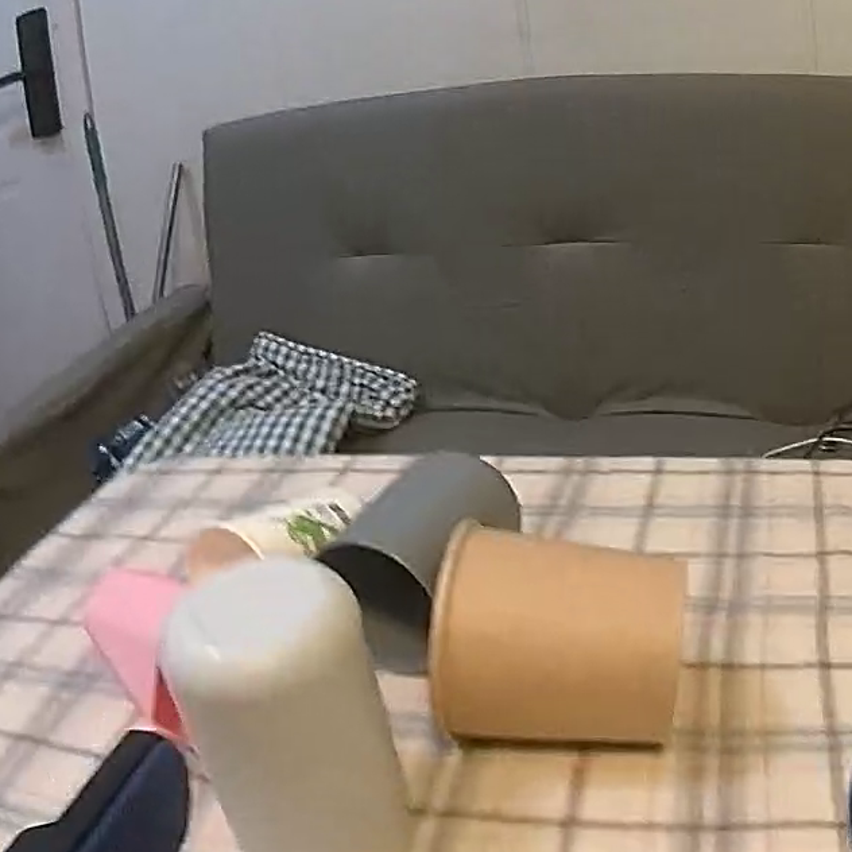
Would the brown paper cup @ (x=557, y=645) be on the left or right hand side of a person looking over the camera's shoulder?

right

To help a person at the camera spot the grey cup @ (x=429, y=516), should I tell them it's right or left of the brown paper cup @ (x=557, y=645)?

left

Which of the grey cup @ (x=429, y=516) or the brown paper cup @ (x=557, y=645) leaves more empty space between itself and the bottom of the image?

the grey cup

